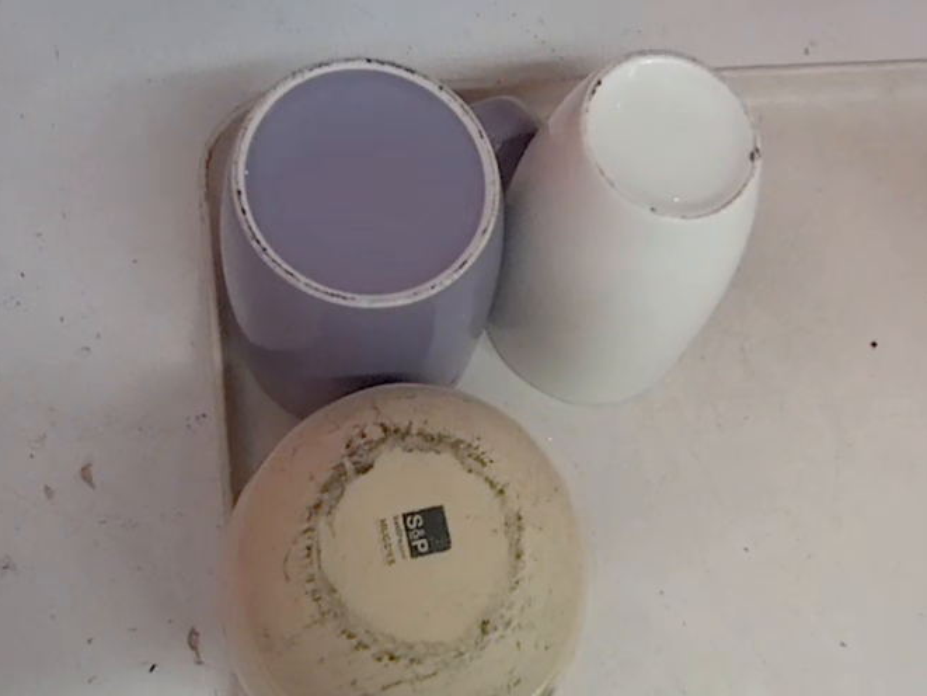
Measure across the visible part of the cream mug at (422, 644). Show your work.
Real size ≈ 8.7 cm
Edge pixels: (225, 617), (568, 665)
Size in pixels = √((568 − 225)² + (665 − 617)²) = 346 px
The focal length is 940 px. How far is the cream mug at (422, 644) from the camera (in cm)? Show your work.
Distance from the camera = focal length × real size ÷ size in pixels = 940 × 8.7 ÷ 346 = 23.6 cm
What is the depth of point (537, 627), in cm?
23.3
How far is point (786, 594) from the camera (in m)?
0.335
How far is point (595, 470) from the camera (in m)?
0.337
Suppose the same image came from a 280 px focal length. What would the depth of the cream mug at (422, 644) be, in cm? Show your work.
Distance from the camera = focal length × real size ÷ size in pixels = 280 × 8.7 ÷ 346 = 7.0 cm
